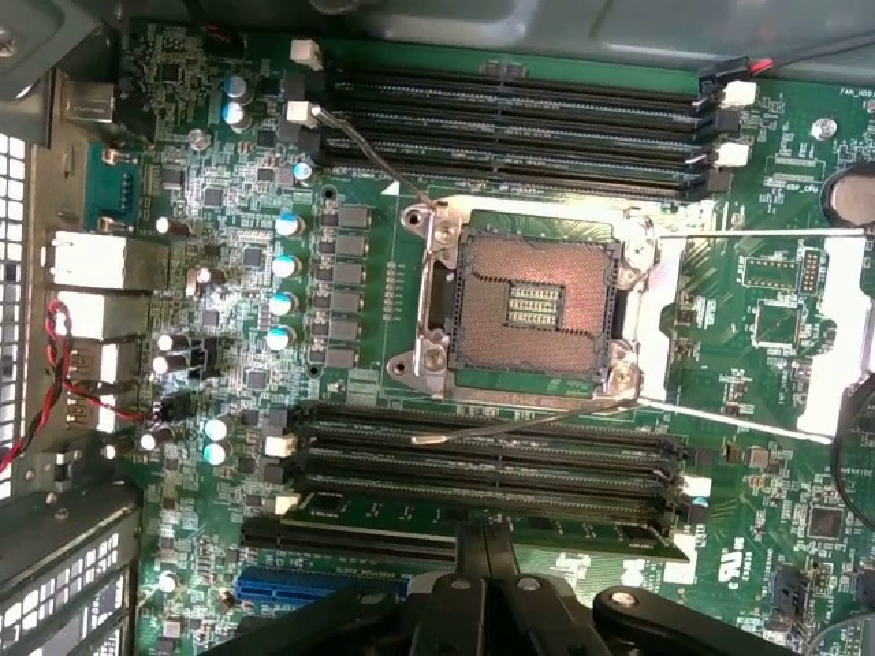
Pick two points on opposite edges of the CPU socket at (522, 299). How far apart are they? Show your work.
True size: about 8.6 cm
Edges: (420, 290), (660, 312)
Apparent size = sqrt((660 - 420)^2 + (312 - 290)^2) = 241 px
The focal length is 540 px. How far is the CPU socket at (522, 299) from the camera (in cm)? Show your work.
Depth = focal length * true size / apparent size = 540 * 8.6 / 241 = 19.3 cm
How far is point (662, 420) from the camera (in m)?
0.20
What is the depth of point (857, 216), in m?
0.19
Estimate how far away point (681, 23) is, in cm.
17.0
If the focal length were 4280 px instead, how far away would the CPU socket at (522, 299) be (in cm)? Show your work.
Depth = focal length * true size / apparent size = 4280 * 8.6 / 241 = 152.7 cm
